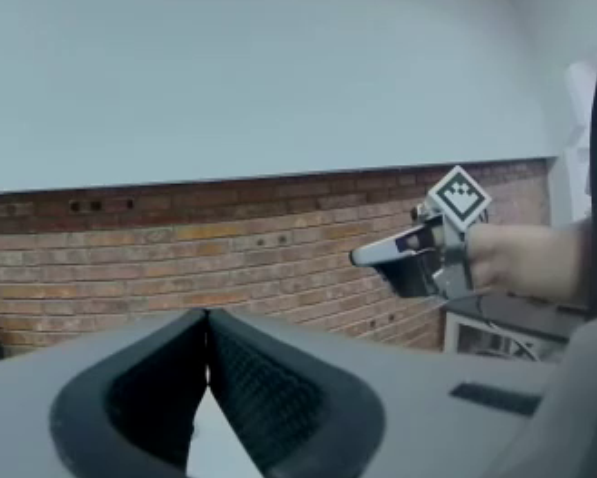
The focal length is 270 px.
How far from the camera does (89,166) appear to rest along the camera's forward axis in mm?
596

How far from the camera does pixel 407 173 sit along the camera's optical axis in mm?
1320

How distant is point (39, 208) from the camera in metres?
0.63

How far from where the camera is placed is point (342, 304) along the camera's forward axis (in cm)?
118.6

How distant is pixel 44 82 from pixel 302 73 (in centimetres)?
88.6

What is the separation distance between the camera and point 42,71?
47.9 centimetres

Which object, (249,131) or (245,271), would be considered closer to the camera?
(249,131)

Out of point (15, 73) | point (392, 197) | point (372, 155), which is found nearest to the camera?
point (15, 73)

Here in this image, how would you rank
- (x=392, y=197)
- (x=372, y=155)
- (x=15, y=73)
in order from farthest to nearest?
(x=392, y=197) > (x=372, y=155) > (x=15, y=73)

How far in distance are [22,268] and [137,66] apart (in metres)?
0.80

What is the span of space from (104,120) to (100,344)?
81.0 centimetres

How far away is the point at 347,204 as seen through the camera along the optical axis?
1166 millimetres

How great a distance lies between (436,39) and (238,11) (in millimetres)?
1107

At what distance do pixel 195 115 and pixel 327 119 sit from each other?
0.47 meters

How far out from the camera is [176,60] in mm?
681

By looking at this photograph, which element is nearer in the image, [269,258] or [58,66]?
[58,66]

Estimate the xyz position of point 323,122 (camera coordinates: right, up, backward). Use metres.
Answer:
(0.105, 0.397, -0.934)

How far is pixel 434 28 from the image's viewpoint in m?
1.26

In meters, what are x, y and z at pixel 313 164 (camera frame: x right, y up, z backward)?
(0.055, 0.245, -0.922)

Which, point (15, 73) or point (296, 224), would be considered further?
point (296, 224)

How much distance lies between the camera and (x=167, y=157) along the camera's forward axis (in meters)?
0.70

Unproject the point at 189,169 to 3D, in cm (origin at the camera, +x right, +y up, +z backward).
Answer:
(-31.0, 19.8, -73.5)

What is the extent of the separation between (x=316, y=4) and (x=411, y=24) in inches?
22.42
